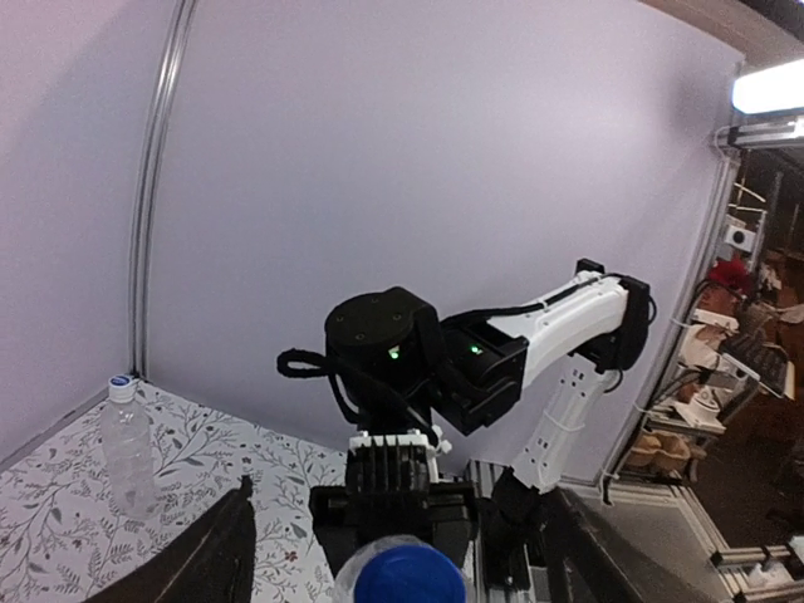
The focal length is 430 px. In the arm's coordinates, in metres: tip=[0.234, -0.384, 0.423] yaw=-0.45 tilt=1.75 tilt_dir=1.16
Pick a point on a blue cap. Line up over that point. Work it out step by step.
Blue cap: at (408, 572)
Where the gripper would land: (383, 557)
Error right in the picture ~ 0.008 m
Error up in the picture ~ -0.003 m
Picture right, in the arm's axes = (cos(yaw), sin(yaw)) = (cos(-0.45), sin(-0.45)) = (0.900, -0.435)
Picture up, in the arm's axes = (-sin(yaw), cos(yaw)) = (0.435, 0.900)
Move = error right * picture right + error up * picture up = 0.008 * (0.900, -0.435) + (-0.003) * (0.435, 0.900) = (0.006, -0.006) m
New position = tip + move = (0.234, -0.384) + (0.006, -0.006) = (0.240, -0.390) m
Length of the move = sqrt(0.006**2 + (-0.006)**2) = 0.008 m
Lined up before moving (within 0.02 m)? 0.008 < 0.02, so yes
